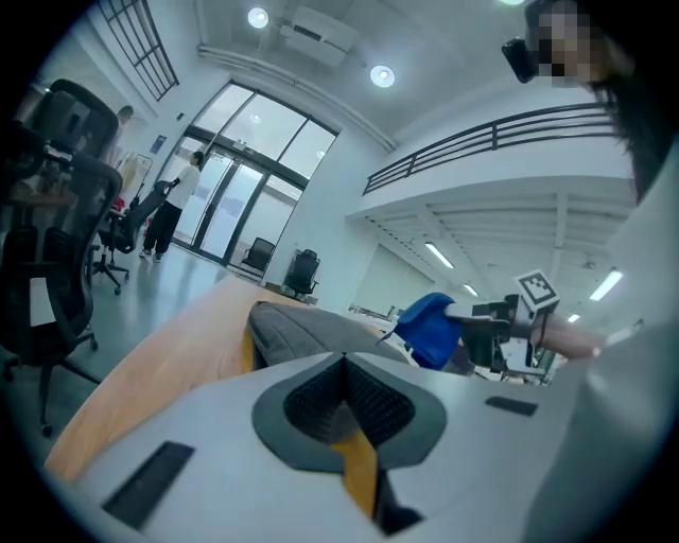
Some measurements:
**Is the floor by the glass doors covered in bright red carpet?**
No, the floor there is a smooth grey-green surface.

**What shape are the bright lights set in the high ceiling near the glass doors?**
The lights are round.

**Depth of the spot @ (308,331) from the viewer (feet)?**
Its depth is about 1.0 ft.

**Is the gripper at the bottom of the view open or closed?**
Mostly closed

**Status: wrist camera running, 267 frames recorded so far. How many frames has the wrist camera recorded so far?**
267 frames

